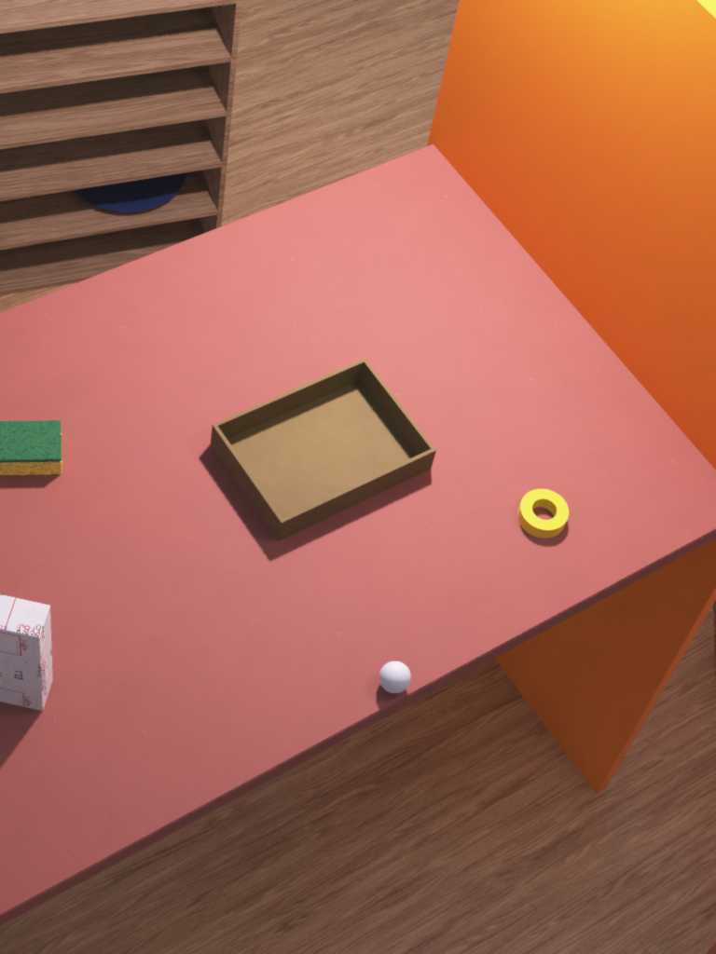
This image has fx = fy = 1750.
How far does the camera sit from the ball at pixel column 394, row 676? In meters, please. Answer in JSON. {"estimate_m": 2.00}
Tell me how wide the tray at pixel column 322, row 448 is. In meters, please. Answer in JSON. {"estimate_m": 0.23}
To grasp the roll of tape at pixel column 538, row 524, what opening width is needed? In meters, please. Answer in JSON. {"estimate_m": 0.06}
